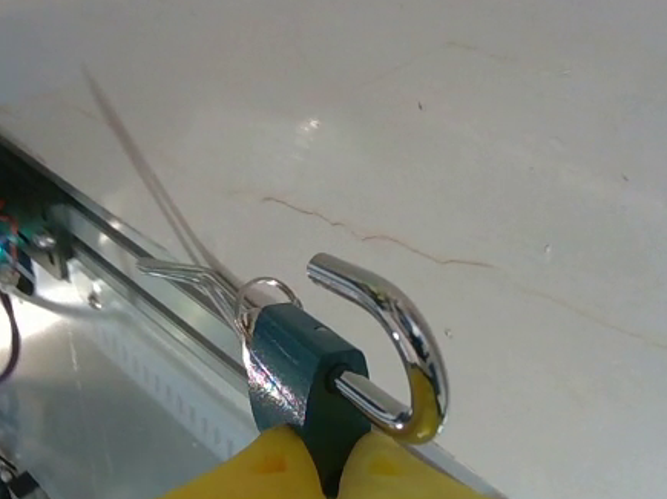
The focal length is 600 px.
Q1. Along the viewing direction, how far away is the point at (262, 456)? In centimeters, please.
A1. about 8.4 cm

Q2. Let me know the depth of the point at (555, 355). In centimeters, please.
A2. about 17.9 cm

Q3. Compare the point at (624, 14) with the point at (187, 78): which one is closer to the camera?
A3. the point at (624, 14)

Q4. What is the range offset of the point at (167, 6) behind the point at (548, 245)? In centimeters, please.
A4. about 6.1 cm

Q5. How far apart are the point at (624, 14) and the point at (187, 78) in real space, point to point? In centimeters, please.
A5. about 16.1 cm

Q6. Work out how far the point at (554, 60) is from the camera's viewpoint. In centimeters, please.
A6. about 14.5 cm

